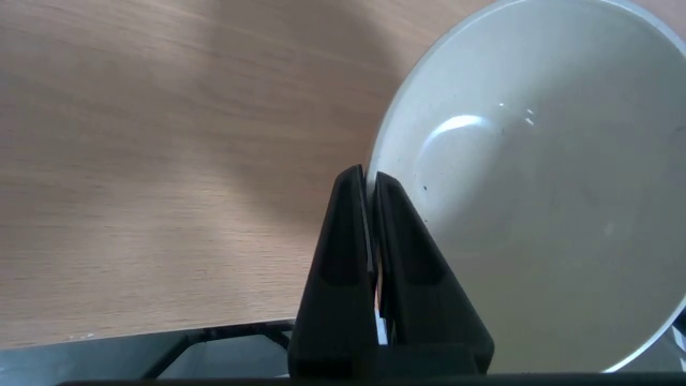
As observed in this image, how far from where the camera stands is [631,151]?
0.14 m

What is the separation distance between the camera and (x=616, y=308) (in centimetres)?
13.6

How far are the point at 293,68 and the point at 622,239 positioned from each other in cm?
16.5

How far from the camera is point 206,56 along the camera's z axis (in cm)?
14.8

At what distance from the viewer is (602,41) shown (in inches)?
4.97

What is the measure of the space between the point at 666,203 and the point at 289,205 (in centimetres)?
15.3

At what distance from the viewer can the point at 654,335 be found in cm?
12.5

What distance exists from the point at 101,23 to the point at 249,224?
0.09 m

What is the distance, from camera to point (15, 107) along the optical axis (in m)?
0.11

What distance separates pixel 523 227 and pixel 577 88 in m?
0.06

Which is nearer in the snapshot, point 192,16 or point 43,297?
point 43,297

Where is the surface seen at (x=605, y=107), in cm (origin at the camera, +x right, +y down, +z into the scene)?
(10.8, -3.6, 14.2)

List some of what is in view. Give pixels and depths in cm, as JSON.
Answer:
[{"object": "large bowl", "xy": [535, 183], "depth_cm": 16.1}]

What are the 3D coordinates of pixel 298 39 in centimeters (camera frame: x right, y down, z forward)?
(-2.2, -7.8, 17.4)

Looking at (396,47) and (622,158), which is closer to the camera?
(622,158)

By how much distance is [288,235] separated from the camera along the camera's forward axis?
153 millimetres

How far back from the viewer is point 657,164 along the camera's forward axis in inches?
5.45
